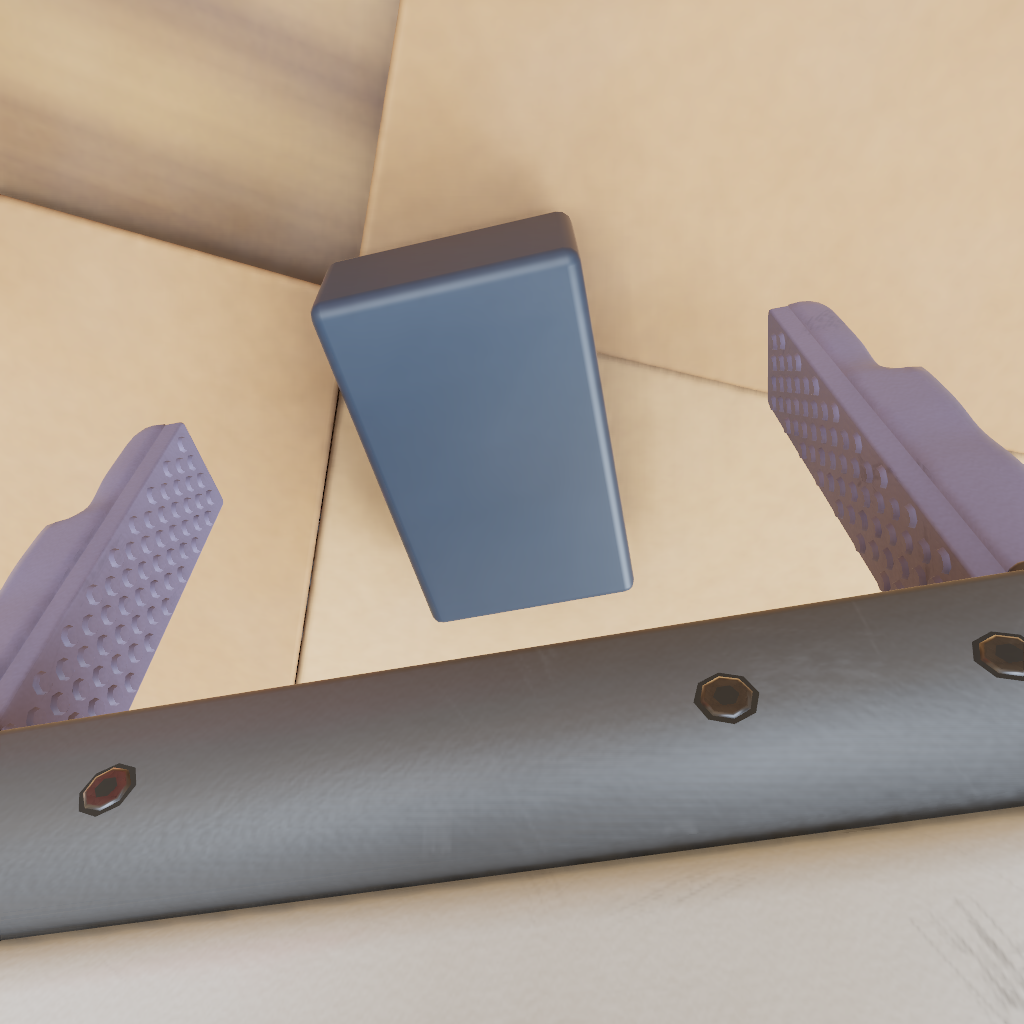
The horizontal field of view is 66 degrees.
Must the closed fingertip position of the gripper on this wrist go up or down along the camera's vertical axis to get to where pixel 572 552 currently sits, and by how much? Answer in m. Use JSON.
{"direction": "down", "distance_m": 0.029}

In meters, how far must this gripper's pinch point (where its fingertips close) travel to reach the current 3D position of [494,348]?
0.01

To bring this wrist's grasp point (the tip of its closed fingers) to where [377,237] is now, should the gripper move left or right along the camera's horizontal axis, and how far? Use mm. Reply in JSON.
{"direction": "left", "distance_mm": 22}

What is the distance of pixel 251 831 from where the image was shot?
58 millimetres

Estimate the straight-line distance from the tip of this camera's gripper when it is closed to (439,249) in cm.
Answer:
3.6

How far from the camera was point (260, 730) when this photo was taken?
0.07 m

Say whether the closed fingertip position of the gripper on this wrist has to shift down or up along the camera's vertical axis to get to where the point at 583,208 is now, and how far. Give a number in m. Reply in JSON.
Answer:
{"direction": "up", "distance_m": 0.046}

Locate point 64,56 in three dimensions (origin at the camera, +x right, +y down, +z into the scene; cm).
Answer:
(-9.1, -9.2, 15.8)

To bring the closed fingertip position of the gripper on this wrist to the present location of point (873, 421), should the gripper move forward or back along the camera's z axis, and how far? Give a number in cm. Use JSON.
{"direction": "back", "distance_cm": 4.5}

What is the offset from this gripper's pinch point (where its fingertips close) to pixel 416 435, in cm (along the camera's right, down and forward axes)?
(-1.4, 0.3, 1.7)

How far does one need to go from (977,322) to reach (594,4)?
0.12 meters

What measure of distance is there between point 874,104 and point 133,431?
188 mm

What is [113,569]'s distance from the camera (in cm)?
12.0

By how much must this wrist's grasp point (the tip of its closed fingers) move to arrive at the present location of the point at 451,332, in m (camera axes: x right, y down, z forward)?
(-0.005, -0.016, 0.002)

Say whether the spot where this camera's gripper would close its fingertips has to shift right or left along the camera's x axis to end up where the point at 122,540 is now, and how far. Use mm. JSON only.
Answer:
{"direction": "left", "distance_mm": 55}

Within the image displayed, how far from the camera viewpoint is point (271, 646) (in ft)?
0.80

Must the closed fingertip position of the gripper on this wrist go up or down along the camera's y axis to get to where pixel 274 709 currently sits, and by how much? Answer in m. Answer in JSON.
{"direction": "down", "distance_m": 0.037}

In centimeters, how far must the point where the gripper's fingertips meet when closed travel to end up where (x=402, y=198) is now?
5.2

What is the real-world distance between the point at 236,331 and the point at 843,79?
0.466 ft

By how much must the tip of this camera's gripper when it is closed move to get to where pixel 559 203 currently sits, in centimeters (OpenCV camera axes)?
(1.7, -4.7, 1.7)
